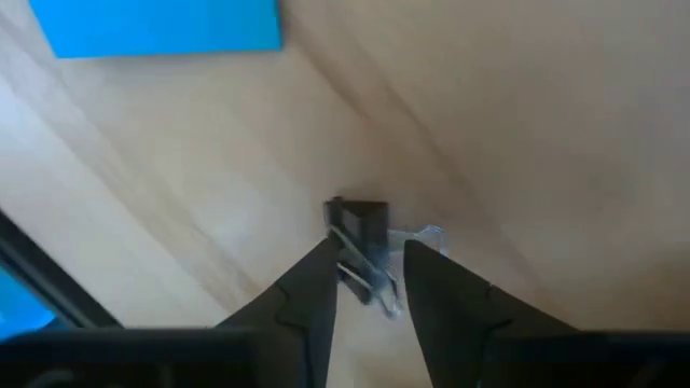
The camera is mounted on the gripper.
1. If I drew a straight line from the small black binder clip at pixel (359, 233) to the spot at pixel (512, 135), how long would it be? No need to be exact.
Approximately 5 centimeters.
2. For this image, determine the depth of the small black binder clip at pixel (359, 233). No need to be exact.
Approximately 11 centimeters.
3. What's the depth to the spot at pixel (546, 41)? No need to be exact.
Approximately 9 centimeters.
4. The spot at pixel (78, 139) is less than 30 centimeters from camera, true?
Yes.
